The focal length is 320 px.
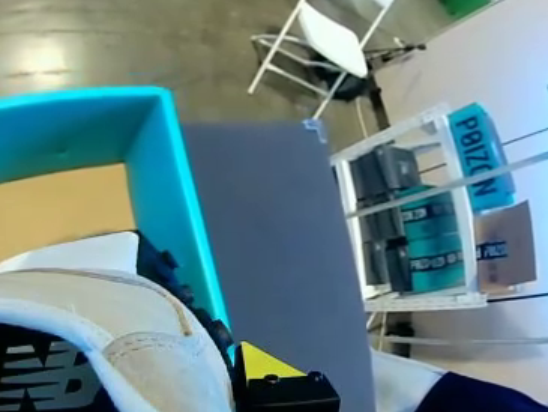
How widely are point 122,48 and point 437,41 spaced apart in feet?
6.068

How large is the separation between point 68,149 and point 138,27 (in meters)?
1.371

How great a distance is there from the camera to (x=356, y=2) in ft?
9.104

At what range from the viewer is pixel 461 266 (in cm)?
132.9

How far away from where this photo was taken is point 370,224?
148.2cm

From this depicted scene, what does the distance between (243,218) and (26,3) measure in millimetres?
1551

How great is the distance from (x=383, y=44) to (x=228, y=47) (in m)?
1.970

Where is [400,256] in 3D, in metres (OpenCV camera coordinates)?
(0.584, 0.217, 1.359)

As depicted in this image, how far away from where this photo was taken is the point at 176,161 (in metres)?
0.196

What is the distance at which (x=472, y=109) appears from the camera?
3.520 feet

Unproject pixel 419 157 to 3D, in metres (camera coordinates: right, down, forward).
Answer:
(0.906, -0.306, 1.795)

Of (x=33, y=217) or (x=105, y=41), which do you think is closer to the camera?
(x=33, y=217)

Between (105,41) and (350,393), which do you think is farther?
(105,41)

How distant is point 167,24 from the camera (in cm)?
133.7

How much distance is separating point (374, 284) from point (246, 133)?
4.188 ft

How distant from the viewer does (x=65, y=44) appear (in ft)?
3.308

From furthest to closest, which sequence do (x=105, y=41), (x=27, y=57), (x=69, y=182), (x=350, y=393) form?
(x=105, y=41), (x=27, y=57), (x=350, y=393), (x=69, y=182)

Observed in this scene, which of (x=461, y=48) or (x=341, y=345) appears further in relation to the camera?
(x=461, y=48)

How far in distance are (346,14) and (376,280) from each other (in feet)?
7.772

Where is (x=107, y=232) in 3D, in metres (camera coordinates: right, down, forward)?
(-0.161, 0.024, 0.277)

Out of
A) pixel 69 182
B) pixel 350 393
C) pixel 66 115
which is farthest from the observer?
pixel 350 393

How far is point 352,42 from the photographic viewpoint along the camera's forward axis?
1.425 m

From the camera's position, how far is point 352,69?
4.409 feet
